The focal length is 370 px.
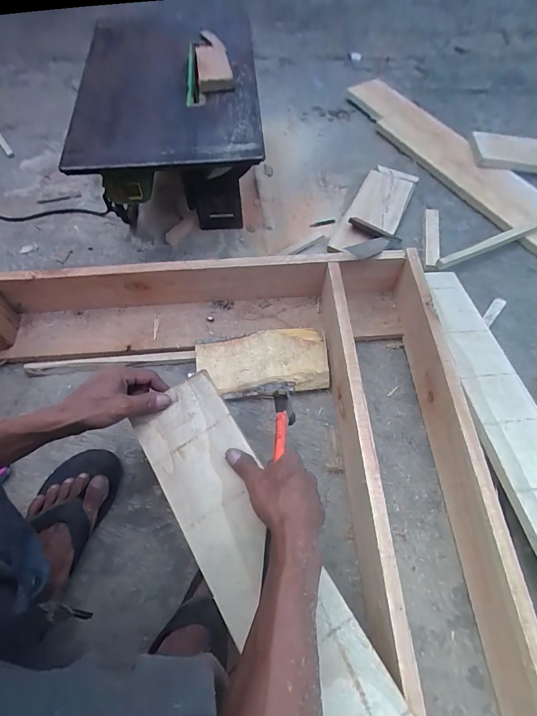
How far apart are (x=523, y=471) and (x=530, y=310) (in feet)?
1.20

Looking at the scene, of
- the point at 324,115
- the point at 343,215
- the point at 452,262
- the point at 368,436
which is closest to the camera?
the point at 368,436

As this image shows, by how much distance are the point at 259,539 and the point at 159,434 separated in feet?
0.58

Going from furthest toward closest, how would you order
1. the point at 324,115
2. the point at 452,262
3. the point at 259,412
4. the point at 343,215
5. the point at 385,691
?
1. the point at 324,115
2. the point at 343,215
3. the point at 452,262
4. the point at 259,412
5. the point at 385,691

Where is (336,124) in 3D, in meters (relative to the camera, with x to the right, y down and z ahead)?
(0.186, -0.641, 1.002)

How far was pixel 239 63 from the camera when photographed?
63.4cm

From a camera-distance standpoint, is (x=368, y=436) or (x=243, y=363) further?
(x=243, y=363)

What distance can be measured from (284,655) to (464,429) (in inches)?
14.45

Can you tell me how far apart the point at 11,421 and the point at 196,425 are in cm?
20.3

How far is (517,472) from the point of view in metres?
0.52

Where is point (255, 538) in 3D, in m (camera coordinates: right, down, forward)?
(-0.015, 0.206, 0.417)

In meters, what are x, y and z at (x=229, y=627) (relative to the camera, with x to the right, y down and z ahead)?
(-0.041, 0.282, 0.382)

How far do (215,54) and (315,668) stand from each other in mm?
842

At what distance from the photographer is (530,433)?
0.56 m

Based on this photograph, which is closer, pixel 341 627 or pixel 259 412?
pixel 341 627

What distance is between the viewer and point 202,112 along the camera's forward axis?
2.000 feet

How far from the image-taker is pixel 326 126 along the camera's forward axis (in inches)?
40.15

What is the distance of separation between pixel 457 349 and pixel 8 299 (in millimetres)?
798

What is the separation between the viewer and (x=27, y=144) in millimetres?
937

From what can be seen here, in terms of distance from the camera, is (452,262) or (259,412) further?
(452,262)

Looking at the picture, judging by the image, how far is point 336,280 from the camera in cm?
60.0

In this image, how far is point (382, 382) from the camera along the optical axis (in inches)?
25.86

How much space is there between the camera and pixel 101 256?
0.78m
